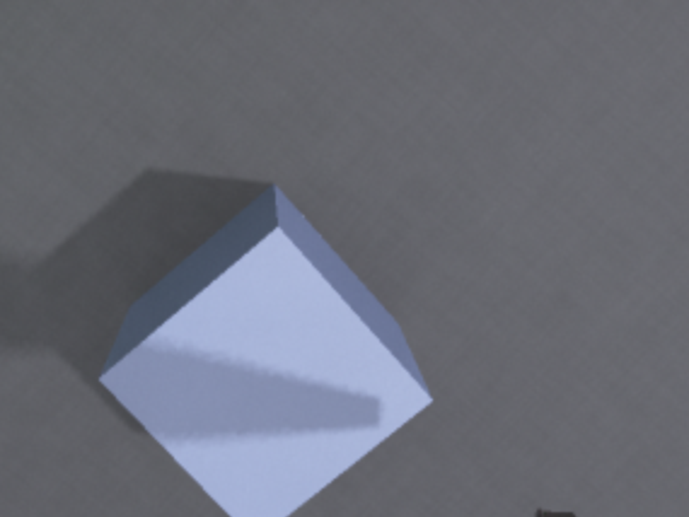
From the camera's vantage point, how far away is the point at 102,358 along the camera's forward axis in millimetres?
209

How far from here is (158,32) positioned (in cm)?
19.2

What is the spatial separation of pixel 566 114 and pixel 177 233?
88mm

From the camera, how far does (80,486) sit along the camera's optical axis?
216 mm

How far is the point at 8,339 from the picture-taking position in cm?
20.6

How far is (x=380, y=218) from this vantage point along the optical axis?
20.6 cm

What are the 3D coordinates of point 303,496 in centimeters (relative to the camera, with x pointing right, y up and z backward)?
(-0.8, -4.4, -17.5)

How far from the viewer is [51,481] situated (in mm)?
216

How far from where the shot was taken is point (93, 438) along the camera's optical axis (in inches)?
8.41

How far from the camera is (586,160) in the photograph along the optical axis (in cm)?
20.7

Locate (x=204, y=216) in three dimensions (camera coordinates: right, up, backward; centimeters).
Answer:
(-3.1, 0.9, -20.3)

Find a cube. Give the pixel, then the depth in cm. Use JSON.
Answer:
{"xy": [264, 366], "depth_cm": 16.8}
